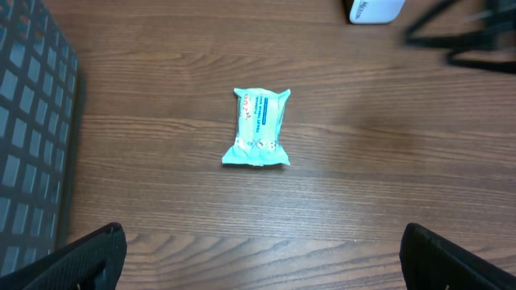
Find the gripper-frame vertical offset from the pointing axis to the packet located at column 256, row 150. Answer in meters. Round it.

The gripper should go 0.08 m down.

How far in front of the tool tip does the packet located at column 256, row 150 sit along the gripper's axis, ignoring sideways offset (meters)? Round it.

Estimated 0.23 m.

